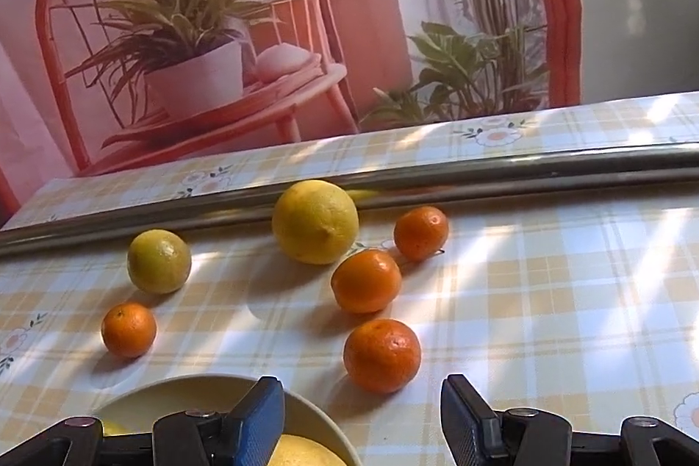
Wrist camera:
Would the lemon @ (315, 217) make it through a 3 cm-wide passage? No
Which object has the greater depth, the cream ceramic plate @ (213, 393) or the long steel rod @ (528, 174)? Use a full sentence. Of the two, the cream ceramic plate @ (213, 393) and the long steel rod @ (528, 174), the farther is the long steel rod.
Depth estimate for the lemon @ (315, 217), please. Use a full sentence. In this image, the depth of the lemon @ (315, 217) is roughly 34.0 cm.
